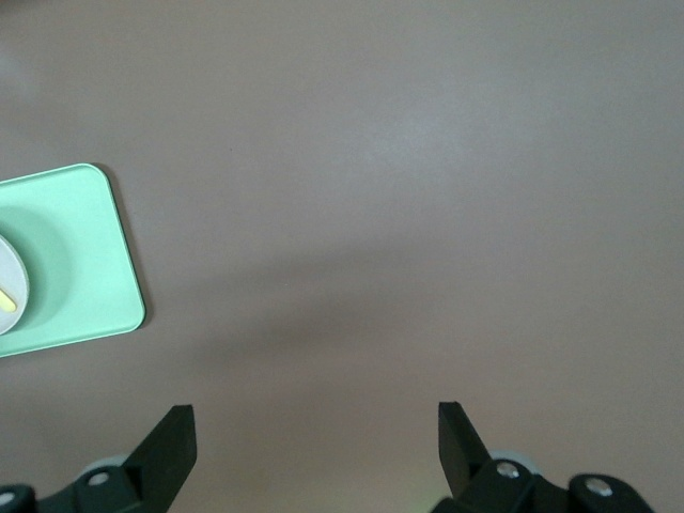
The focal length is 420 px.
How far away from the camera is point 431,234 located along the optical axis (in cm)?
61.0

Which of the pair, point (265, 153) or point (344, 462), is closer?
point (265, 153)

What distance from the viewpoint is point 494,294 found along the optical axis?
61.9 cm

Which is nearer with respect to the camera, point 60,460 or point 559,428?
point 559,428

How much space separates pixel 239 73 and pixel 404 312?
425 mm

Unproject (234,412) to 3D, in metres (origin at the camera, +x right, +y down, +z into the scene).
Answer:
(-0.179, 0.250, 0.670)

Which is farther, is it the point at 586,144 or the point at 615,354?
the point at 615,354

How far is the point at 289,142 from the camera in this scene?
600 mm

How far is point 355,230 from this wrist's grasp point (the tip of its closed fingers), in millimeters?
463

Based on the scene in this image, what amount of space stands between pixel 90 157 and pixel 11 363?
0.37 metres

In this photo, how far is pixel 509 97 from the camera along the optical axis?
0.57 metres

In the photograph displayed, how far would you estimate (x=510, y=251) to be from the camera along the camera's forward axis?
60.8 cm

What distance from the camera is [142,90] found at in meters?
0.60

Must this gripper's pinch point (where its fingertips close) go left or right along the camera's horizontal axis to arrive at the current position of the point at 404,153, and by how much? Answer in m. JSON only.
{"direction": "right", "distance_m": 0.097}

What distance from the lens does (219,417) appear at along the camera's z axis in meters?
0.67

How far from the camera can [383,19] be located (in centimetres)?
56.8

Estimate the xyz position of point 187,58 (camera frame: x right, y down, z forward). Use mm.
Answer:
(-225, -287, 589)

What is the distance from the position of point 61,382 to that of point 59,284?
167mm

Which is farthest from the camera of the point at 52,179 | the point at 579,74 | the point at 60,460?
the point at 60,460

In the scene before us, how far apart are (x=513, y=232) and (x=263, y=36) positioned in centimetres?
45.5

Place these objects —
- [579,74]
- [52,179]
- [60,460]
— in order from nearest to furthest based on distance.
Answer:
[579,74] → [52,179] → [60,460]

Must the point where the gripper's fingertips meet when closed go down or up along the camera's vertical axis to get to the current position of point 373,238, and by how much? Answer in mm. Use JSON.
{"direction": "up", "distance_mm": 89}

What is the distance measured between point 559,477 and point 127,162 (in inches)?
32.85

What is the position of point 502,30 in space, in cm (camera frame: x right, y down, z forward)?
(21.7, -31.3, 56.3)

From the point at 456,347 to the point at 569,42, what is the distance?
46.0cm

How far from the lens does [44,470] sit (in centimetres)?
70.5

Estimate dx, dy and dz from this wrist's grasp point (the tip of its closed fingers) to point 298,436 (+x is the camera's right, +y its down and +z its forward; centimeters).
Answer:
(-6.4, 23.1, 50.7)
